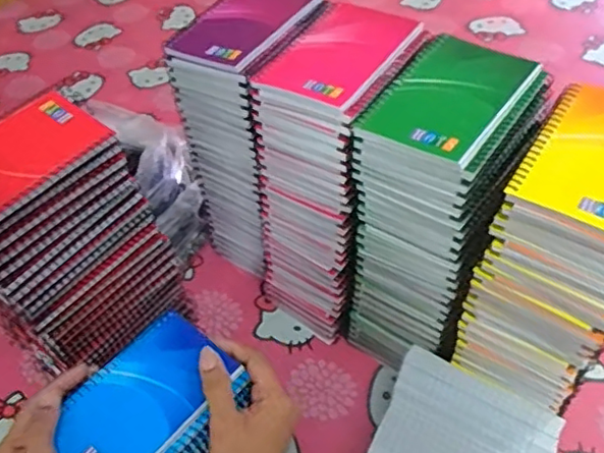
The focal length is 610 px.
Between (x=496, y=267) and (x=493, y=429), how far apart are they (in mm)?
153

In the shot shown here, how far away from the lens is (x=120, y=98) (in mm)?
954

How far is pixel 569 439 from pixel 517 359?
14.0cm

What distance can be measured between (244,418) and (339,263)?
183mm

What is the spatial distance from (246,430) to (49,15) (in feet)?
3.28

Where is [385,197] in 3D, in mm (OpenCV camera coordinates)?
(63, -22, 469)

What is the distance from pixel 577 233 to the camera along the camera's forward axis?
373mm

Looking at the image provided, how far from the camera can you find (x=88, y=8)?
113.3 cm

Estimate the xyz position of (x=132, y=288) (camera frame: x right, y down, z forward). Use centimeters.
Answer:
(-15.2, 5.6, 54.3)

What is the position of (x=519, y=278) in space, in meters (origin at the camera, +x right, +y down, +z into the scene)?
(0.147, 0.035, 0.421)

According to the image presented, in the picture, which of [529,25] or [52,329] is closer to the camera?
[52,329]

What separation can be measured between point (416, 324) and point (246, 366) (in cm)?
17.2

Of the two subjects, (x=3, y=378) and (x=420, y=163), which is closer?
(x=420, y=163)

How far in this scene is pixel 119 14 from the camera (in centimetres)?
113.2

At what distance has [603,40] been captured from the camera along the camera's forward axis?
976mm

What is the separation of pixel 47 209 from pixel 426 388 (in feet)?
1.10

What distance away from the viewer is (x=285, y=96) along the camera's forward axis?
0.46 meters

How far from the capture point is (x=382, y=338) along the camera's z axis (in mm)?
592

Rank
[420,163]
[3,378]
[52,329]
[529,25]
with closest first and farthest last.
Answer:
1. [420,163]
2. [52,329]
3. [3,378]
4. [529,25]

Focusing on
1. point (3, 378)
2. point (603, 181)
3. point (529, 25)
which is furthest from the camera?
point (529, 25)

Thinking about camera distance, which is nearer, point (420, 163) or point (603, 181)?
point (603, 181)

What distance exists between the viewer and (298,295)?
2.068 ft

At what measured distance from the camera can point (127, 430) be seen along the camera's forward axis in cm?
42.6
